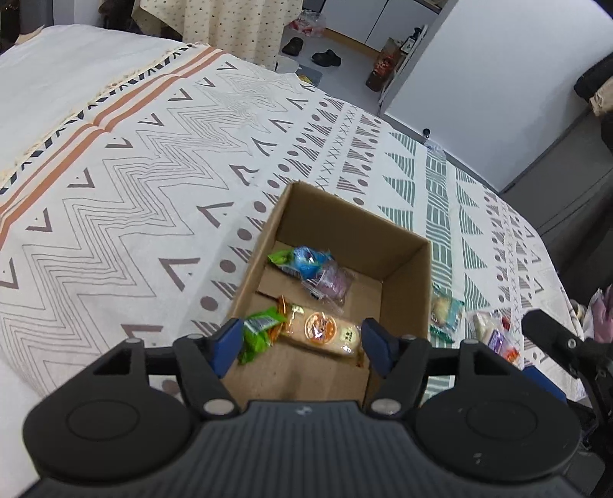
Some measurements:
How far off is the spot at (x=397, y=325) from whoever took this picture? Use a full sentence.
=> The z-distance from the camera to the spot at (x=397, y=325) is 26.7cm.
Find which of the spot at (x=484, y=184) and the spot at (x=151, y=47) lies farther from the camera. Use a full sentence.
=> Of the spot at (x=484, y=184) and the spot at (x=151, y=47), the one farther from the camera is the spot at (x=484, y=184).
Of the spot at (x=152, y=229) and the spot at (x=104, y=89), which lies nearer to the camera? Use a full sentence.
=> In the depth comparison of the spot at (x=152, y=229) and the spot at (x=104, y=89), the closer one is the spot at (x=152, y=229).
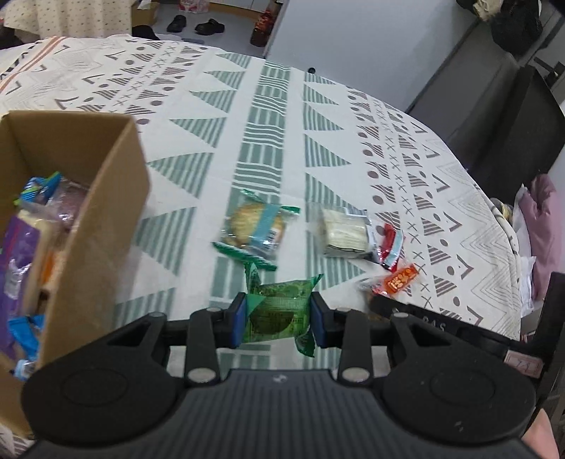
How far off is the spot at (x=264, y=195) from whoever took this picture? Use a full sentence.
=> The z-distance from the camera to the spot at (x=264, y=195) is 28.0cm.
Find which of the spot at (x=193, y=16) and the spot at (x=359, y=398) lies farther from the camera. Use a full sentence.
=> Of the spot at (x=193, y=16) and the spot at (x=359, y=398), the one farther from the camera is the spot at (x=193, y=16).
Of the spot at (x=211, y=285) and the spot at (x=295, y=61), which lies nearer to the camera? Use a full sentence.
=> In the depth comparison of the spot at (x=211, y=285) and the spot at (x=295, y=61), the closer one is the spot at (x=211, y=285).
